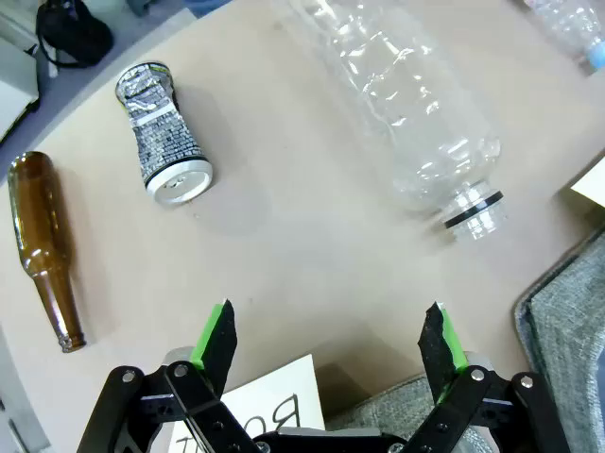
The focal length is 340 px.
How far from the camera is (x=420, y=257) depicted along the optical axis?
0.757 ft

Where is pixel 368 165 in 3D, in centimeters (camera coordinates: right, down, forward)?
(4.7, -4.8, 24.2)

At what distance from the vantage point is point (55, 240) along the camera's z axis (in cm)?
25.5

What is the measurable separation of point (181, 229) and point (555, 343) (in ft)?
0.912

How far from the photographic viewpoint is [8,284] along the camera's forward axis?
0.296 meters

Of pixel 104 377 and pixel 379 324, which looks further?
pixel 104 377

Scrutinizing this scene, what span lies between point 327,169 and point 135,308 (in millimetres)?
194

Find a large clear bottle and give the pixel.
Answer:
(406, 105)

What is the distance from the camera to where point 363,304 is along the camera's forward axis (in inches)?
9.22

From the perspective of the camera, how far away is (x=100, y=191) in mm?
279

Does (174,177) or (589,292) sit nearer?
(589,292)

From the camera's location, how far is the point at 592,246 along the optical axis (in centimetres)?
18.6

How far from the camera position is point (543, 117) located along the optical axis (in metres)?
0.222

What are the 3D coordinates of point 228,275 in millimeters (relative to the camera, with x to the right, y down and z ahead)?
(-55, 33, 251)

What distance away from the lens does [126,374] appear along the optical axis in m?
0.091

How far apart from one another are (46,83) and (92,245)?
6.384ft

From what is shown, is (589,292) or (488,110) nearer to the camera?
(589,292)

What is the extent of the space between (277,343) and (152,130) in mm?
180
